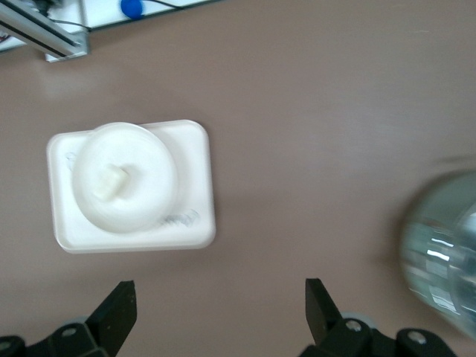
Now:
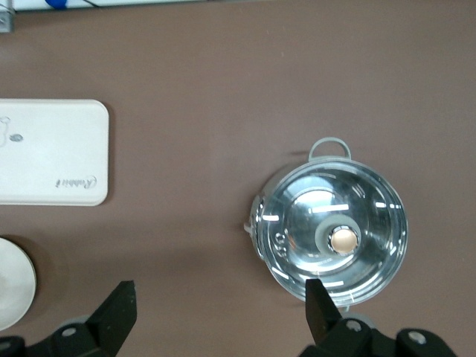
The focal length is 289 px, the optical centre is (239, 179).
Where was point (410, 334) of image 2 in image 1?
on the gripper
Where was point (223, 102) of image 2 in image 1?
[347, 104]
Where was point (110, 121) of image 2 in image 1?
[210, 143]
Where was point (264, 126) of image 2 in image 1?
[404, 129]
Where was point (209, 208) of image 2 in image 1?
[341, 238]
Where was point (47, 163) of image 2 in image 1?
[141, 201]
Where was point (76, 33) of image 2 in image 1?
[158, 43]
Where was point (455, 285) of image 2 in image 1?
out of view
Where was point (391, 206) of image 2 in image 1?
out of view
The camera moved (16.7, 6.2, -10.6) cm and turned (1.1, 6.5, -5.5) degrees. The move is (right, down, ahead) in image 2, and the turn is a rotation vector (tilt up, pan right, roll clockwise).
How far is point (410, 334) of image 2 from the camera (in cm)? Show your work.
Match in image 1: it moves with the camera, so can't triangulate
Estimated depth ≈ 9.7 cm
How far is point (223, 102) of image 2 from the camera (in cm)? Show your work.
Match in image 1: (347, 104)
Lens distortion: small
Without the rotation = (347, 104) rotated by (-1.1, -6.5, 5.5) degrees = (317, 121)
Disparity in x = 317 − 223 = 94 px
Pixels from centre = 317 − 239 = 78 px
Depth = (focal length × move right − pixels from centre × move ahead) ÷ disparity = (289 × 16.7 − 78 × (-10.6)) ÷ 94 = (4826.3 − (-826.8)) ÷ 94 = 5653.1 ÷ 94 = 60.1 cm
